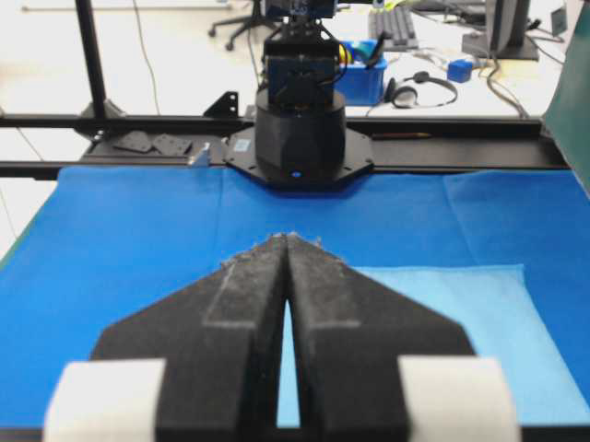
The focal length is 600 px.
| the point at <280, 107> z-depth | 697 millimeters |
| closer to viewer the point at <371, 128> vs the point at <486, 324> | the point at <486, 324> |
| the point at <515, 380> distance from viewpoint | 511 millimeters |
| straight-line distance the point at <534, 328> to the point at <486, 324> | 45 millimeters |
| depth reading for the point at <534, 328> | 569 millimeters |
